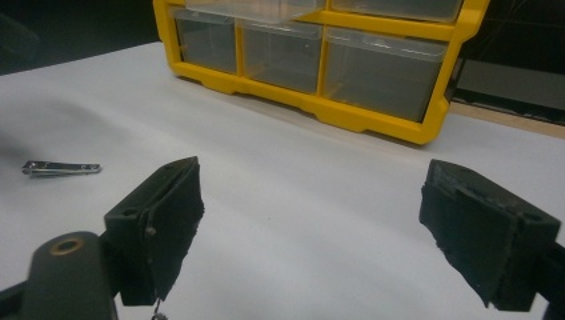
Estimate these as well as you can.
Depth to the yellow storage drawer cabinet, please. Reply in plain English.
About 28.8 cm from the camera.
